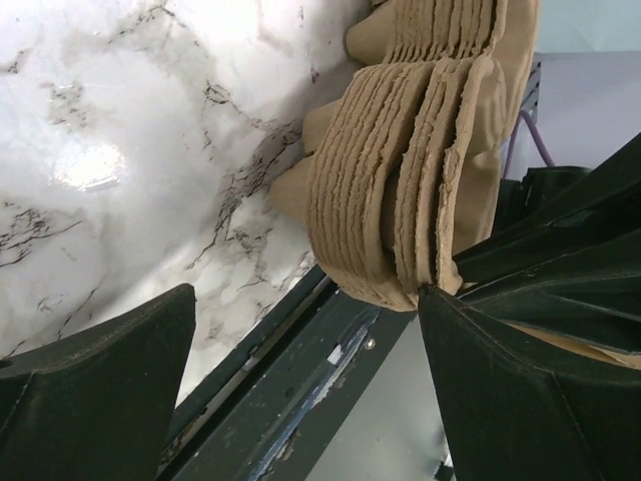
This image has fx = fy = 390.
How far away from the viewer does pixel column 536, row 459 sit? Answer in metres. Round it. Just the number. 0.07
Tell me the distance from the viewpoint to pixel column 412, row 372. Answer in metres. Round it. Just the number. 0.45
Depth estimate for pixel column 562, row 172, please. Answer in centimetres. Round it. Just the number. 33
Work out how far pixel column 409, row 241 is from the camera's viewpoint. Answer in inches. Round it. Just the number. 5
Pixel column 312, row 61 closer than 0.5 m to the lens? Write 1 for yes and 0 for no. 1
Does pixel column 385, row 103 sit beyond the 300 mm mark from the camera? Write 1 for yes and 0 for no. 0
